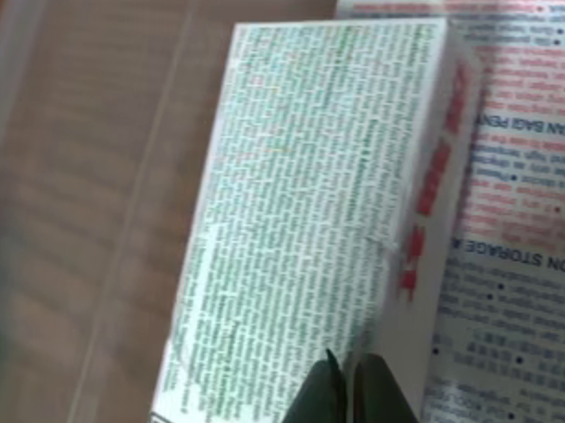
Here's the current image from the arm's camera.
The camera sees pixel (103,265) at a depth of 212 mm.
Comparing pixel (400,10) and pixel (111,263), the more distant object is pixel (111,263).
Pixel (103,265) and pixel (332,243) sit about 133 mm from each other.
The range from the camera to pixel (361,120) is 103 mm.
